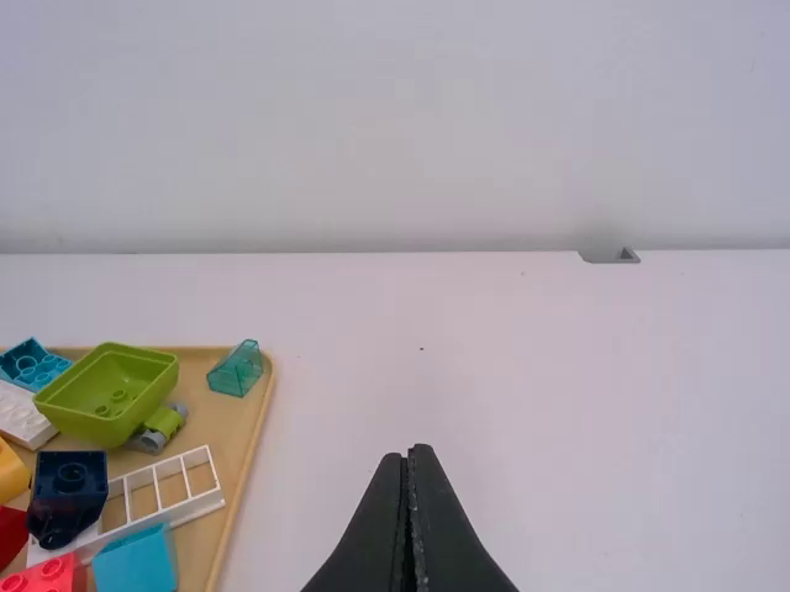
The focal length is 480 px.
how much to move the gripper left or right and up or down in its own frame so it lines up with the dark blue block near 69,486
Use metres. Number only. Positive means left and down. [0.174, 0.122]
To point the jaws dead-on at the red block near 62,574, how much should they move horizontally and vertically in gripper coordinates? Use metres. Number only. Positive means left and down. [0.170, 0.153]
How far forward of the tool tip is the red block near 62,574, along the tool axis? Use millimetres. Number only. 83
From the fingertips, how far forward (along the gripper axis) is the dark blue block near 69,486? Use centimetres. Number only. 10.9
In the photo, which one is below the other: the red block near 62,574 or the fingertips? the red block near 62,574
